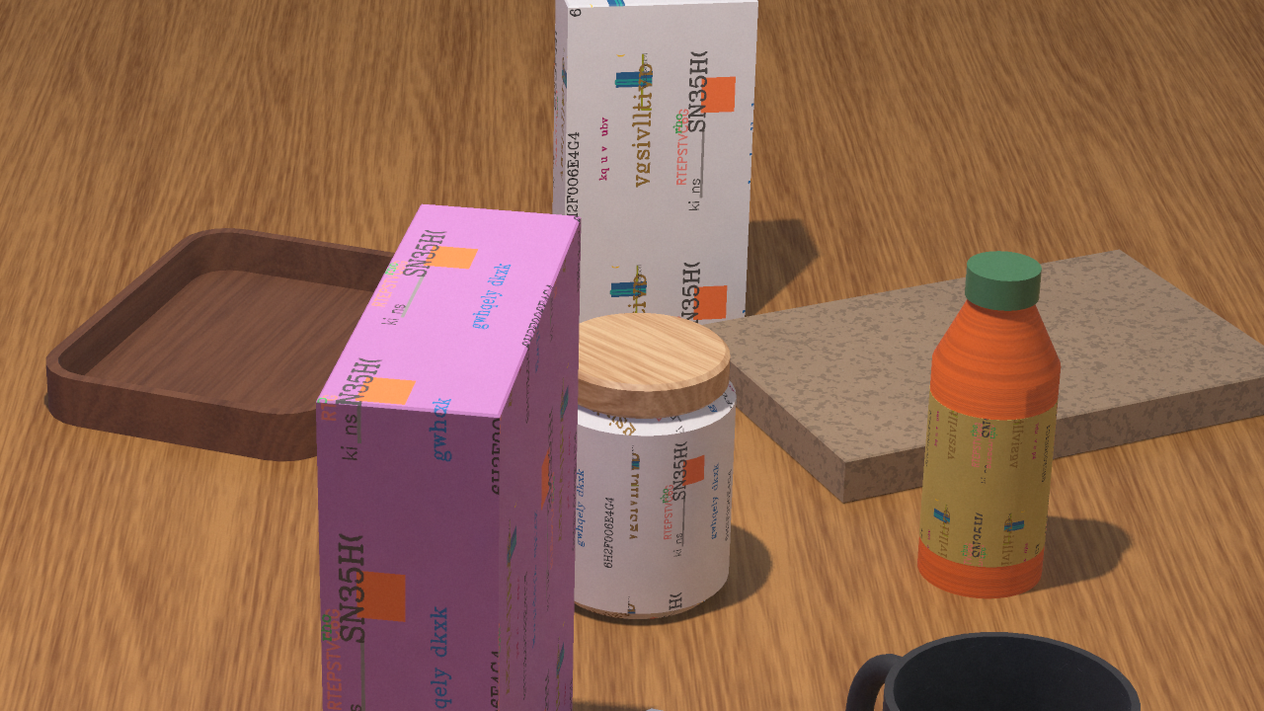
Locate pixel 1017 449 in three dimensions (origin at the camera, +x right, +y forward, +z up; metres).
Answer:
(0.156, 1.261, -0.038)

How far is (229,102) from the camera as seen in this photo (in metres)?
1.783

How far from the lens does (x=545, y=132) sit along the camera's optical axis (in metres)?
1.752

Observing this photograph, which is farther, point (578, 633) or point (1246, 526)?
point (1246, 526)

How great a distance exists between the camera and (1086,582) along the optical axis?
1304 millimetres

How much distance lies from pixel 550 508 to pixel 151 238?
22.40 inches

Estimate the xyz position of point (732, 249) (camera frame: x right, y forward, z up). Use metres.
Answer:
(0.049, 1.508, 0.051)

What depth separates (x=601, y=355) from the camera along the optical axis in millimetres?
1243

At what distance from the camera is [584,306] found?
1.508 m

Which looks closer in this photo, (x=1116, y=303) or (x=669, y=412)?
(x=669, y=412)

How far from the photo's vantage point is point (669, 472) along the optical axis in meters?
1.234

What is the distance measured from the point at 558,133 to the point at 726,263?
0.103 meters

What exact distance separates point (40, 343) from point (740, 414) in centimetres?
33.8

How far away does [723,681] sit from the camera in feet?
4.021

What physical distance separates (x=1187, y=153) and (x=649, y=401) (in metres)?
0.621

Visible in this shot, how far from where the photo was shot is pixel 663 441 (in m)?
1.227

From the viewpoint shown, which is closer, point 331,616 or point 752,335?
point 331,616
